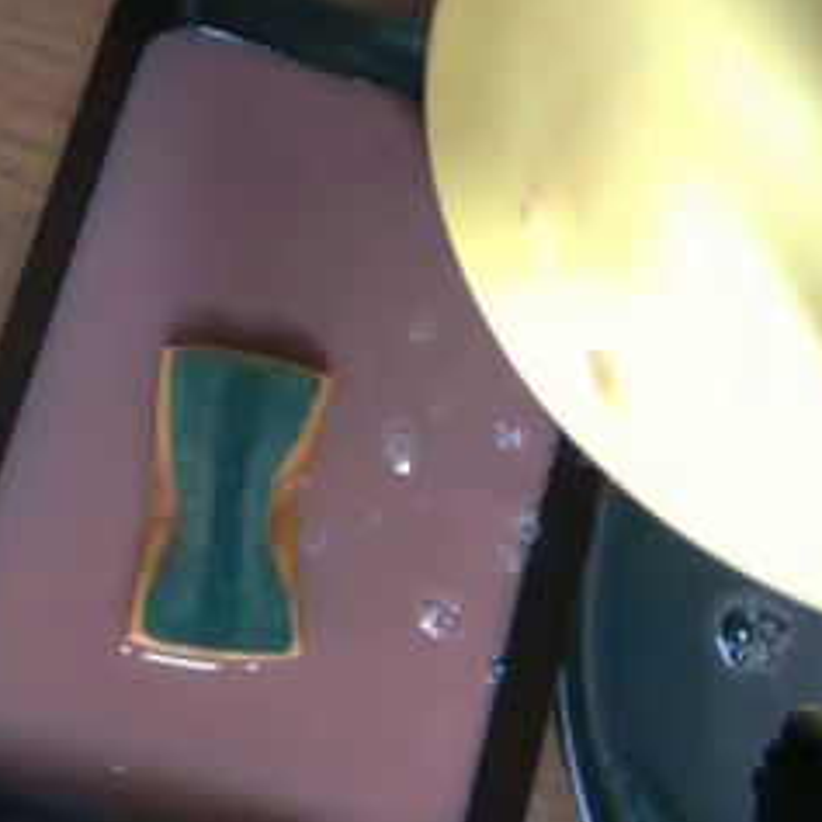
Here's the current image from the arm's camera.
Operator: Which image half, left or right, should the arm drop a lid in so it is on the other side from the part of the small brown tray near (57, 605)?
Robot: right
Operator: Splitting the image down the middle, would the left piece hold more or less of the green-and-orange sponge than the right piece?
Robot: more
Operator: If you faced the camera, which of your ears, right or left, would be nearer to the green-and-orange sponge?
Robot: right
